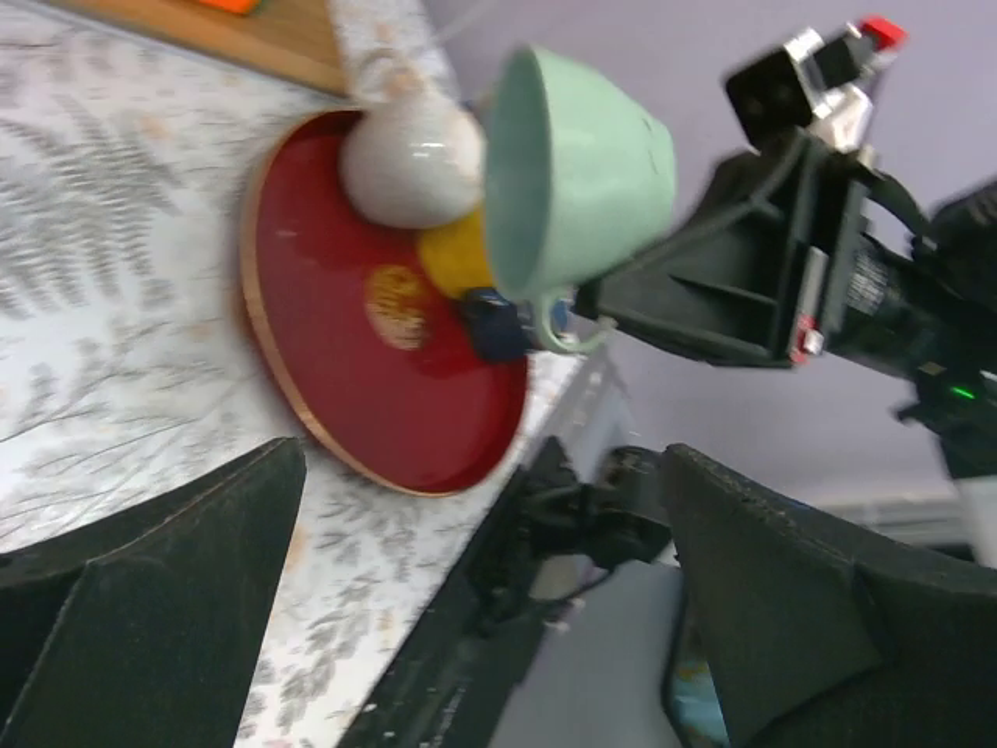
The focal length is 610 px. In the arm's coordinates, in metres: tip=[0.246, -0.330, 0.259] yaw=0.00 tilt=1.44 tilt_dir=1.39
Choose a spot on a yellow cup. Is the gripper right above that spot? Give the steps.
Yellow cup: pixel (452, 250)
Where the gripper would land: (65, 555)
Gap right in the image ≈ 0.191 m
Gap up in the image ≈ 0.269 m
Image right, in the arm's axes = (cos(yaw), sin(yaw)) = (cos(0.00), sin(0.00)) = (1.000, 0.000)
Image up, in the arm's axes = (-sin(yaw), cos(yaw)) = (0.000, 1.000)
Move = gap right × image right + gap up × image up = 0.191 × (1.000, 0.000) + 0.269 × (0.000, 1.000) = (0.191, 0.269) m
Goal = tip + move = (0.246, -0.330) + (0.191, 0.269) = (0.437, -0.061) m
Distance to move = √(0.191² + 0.269²) = 0.330 m
Lined up (within 0.02 m)? 0.330 ≥ 0.02, so no
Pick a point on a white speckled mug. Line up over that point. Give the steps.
White speckled mug: pixel (413, 155)
Where the gripper would land: (65, 555)
Gap right in the image ≈ 0.101 m
Gap up in the image ≈ 0.275 m
Image right, in the arm's axes = (cos(yaw), sin(yaw)) = (cos(0.00), sin(0.00)) = (1.000, 0.000)
Image up, in the arm's axes = (-sin(yaw), cos(yaw)) = (0.000, 1.000)
Move = gap right × image right + gap up × image up = 0.101 × (1.000, 0.000) + 0.275 × (0.000, 1.000) = (0.101, 0.275) m
Goal = tip + move = (0.246, -0.330) + (0.101, 0.275) = (0.347, -0.055) m
Distance to move = √(0.101² + 0.275²) = 0.293 m
Lined up before moving (within 0.02 m)? 0.293 ≥ 0.02, so no
